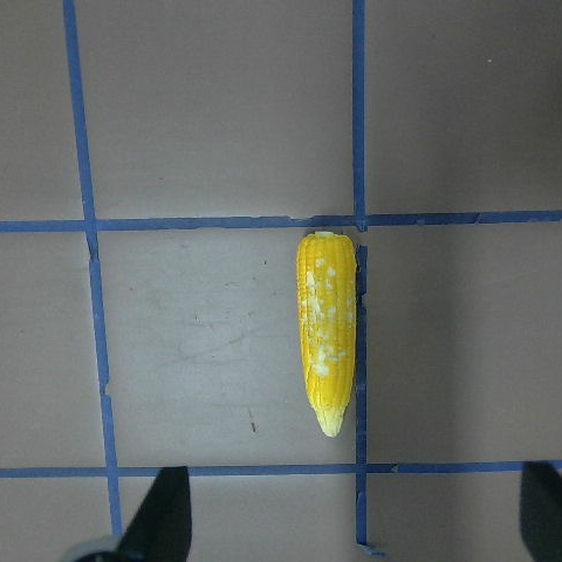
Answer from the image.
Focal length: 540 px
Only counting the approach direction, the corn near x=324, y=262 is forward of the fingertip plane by 278mm.
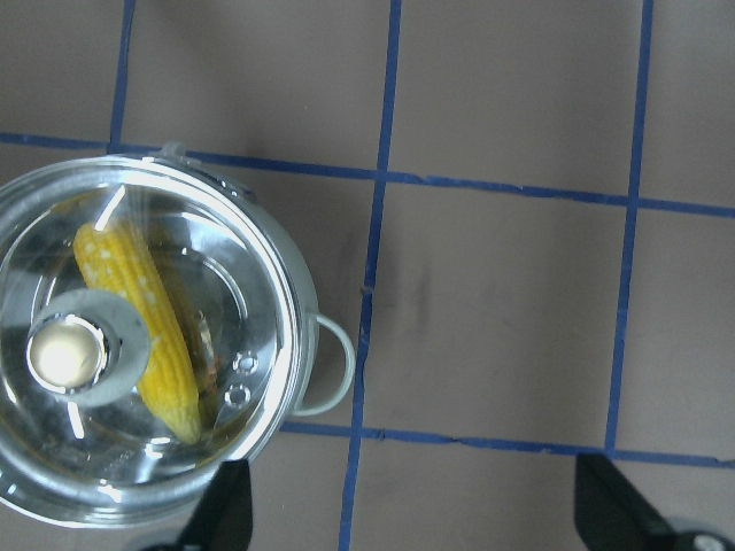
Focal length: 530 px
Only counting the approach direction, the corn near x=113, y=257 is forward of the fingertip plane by 228mm.
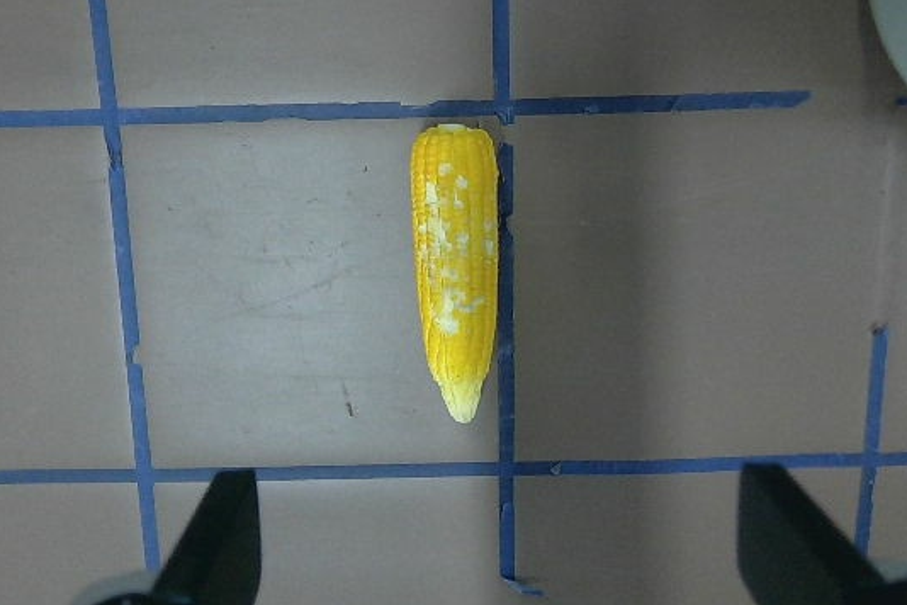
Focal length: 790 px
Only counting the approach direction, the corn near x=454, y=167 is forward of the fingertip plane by 276mm.
